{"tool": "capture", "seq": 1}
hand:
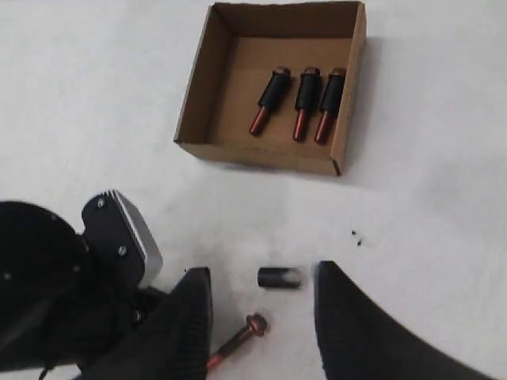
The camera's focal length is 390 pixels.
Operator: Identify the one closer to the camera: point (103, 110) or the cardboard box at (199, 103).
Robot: The cardboard box at (199, 103).
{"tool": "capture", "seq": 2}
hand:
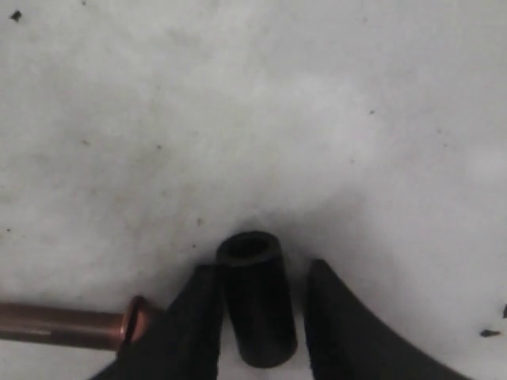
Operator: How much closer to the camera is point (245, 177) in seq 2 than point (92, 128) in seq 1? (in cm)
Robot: 33.7 cm.
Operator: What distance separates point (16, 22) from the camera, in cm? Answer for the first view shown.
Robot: 52.3 cm.
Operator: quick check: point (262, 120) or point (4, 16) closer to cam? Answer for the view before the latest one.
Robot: Point (262, 120).
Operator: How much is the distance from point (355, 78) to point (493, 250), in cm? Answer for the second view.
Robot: 6.9 cm.
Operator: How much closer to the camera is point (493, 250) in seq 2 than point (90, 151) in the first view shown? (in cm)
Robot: 31.4 cm.
